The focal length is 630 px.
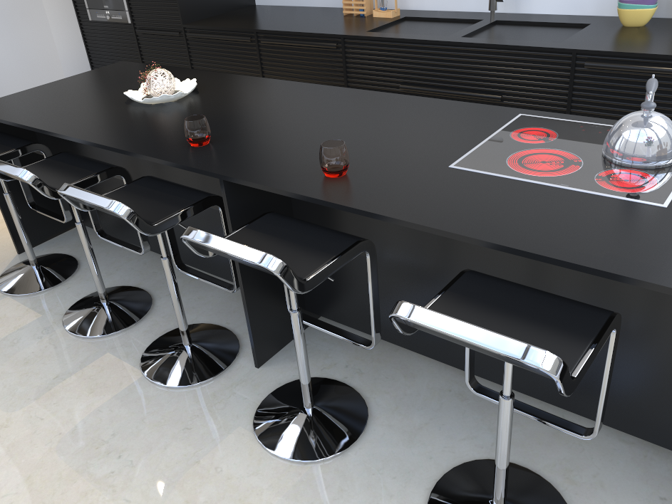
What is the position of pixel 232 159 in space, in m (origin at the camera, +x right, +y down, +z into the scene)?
(-0.37, -0.33, 2.26)

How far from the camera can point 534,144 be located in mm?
2134

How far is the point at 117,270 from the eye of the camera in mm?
3352

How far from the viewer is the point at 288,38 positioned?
425cm

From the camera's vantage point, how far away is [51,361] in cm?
272

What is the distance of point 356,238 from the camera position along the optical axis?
192cm

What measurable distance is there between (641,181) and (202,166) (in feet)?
4.60

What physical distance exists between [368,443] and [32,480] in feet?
3.81

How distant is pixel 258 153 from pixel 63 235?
6.67 feet

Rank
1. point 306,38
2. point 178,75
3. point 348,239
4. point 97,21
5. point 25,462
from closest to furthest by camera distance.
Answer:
point 348,239 → point 25,462 → point 178,75 → point 306,38 → point 97,21

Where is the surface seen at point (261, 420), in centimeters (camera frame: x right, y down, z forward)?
(-27, 61, 228)

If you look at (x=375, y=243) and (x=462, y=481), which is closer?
(x=462, y=481)

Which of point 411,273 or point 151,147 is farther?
point 151,147

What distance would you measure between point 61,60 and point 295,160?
14.1 ft

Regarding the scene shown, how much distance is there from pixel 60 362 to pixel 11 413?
0.31m

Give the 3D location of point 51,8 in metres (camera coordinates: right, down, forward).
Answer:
(-2.43, -2.09, 5.38)

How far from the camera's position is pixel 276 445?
2171 millimetres

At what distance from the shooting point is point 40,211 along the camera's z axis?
11.1 ft

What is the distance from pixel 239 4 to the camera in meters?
5.19

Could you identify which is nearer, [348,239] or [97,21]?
[348,239]

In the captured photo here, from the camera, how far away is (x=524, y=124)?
7.56ft

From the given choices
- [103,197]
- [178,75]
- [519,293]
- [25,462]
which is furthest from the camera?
[178,75]

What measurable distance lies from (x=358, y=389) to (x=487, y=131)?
3.51 feet
